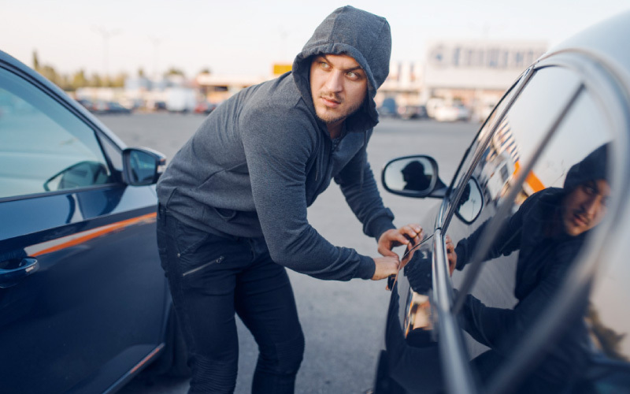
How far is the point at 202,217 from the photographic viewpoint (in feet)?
6.00

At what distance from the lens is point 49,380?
1.79m

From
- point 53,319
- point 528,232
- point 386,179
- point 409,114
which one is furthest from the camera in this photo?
point 409,114

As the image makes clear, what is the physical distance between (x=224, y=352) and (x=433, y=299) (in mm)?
979

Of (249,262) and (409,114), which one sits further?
(409,114)

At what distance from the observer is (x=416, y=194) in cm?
231

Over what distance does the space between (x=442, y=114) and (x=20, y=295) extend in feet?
122

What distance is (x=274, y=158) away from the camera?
1.49 m

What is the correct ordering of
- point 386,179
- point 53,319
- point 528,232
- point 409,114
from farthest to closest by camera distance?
point 409,114, point 386,179, point 53,319, point 528,232

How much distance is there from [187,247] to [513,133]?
1129mm

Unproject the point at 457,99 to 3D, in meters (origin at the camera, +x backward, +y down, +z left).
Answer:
(-54.31, -10.00, -14.70)

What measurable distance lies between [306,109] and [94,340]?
1.24 meters

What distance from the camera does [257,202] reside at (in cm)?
154

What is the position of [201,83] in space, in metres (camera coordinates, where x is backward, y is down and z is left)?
(-78.31, -16.76, 16.76)

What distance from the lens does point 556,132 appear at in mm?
1053

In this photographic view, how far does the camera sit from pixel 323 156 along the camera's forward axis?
1754 mm

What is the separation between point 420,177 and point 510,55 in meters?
55.0

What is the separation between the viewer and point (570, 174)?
0.94 metres

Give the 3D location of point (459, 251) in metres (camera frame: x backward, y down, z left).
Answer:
(-1.35, 0.14, -0.37)

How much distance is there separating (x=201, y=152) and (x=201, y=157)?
2 cm

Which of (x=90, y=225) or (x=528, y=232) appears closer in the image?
(x=528, y=232)

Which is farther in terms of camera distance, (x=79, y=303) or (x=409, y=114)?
(x=409, y=114)

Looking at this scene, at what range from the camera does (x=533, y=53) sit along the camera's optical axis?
51.9 metres
